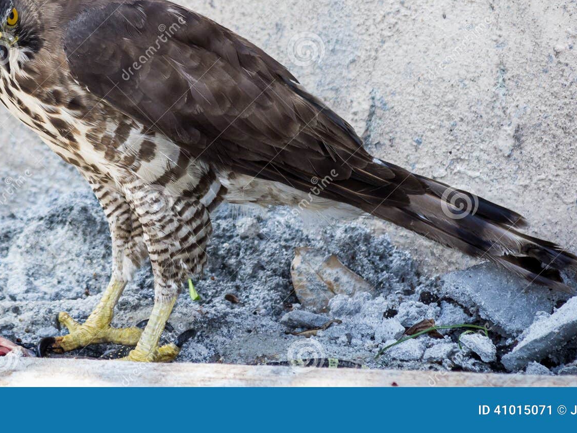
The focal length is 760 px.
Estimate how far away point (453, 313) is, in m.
3.369
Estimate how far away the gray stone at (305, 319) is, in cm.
350.8
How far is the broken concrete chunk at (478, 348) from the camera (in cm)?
306.2
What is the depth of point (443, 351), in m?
3.066
